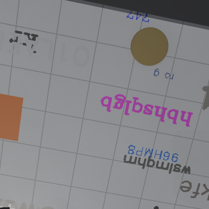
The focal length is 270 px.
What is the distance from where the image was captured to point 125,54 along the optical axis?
5.72 inches

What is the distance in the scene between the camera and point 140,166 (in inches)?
6.27

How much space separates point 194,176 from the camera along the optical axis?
16.0 centimetres

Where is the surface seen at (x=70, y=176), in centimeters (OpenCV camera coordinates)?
(-2.1, 4.3, 16.2)

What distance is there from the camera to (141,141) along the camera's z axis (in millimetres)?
156

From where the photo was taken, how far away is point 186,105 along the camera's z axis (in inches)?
5.92

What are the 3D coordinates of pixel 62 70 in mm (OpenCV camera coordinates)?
(-23, -19, 148)

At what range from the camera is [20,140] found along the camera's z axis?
0.16 metres

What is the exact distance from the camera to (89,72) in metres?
0.15

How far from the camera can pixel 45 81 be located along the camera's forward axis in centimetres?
15.0

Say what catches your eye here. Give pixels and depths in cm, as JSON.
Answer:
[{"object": "coin", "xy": [149, 46], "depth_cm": 14.2}]
